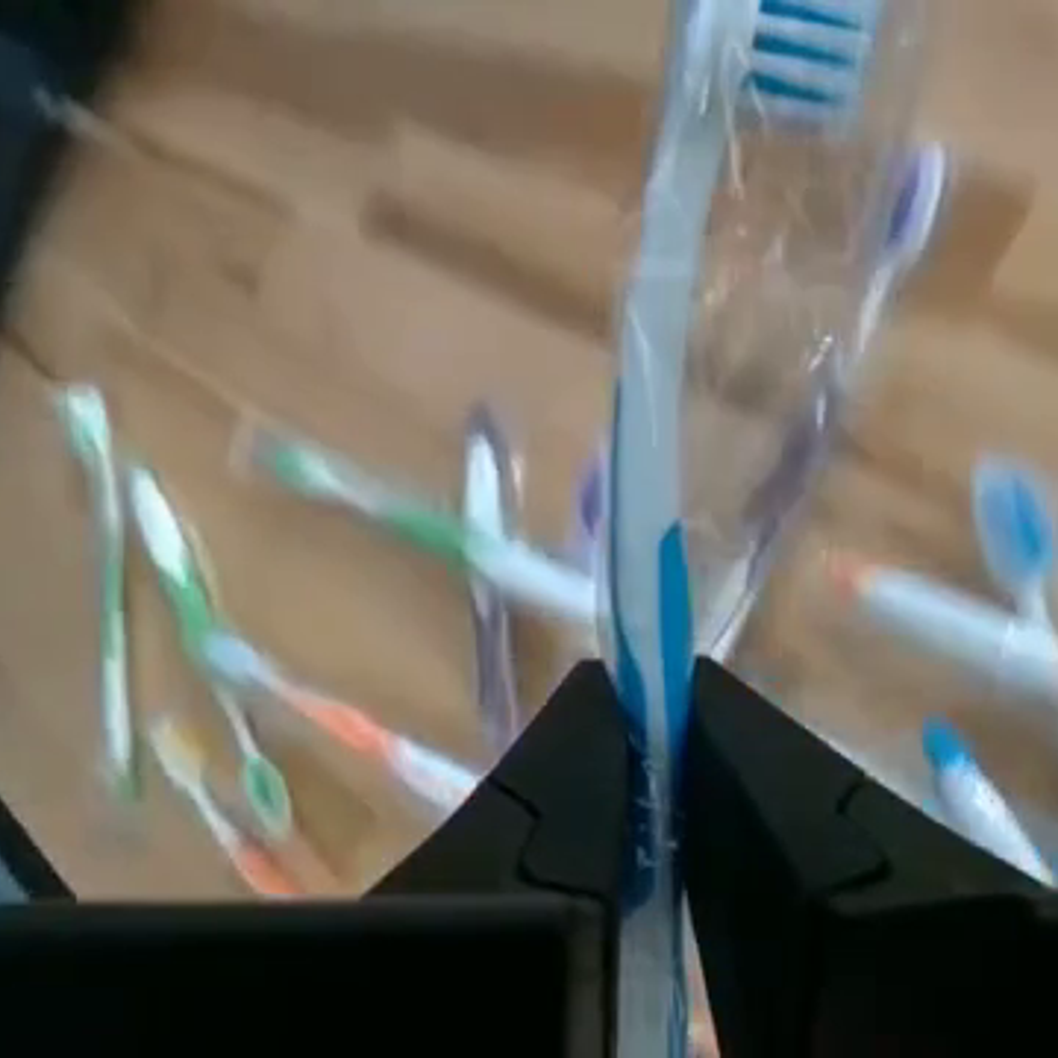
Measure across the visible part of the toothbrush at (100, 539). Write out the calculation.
Actual size: about 19.0 cm
Edge pixels: (80, 384), (134, 798)
Size in the image = sqrt((134 - 80)^2 + (798 - 384)^2) = 418 px
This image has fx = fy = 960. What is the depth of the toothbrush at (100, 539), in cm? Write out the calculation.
Depth = focal length * actual size / size in the image = 960 * 19.0 / 418 = 43.6 cm
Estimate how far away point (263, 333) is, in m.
0.396
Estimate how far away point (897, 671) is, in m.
0.254
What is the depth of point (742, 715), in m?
0.087
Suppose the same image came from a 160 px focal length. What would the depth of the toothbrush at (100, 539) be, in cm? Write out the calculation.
Depth = focal length * actual size / size in the image = 160 * 19.0 / 418 = 7.3 cm
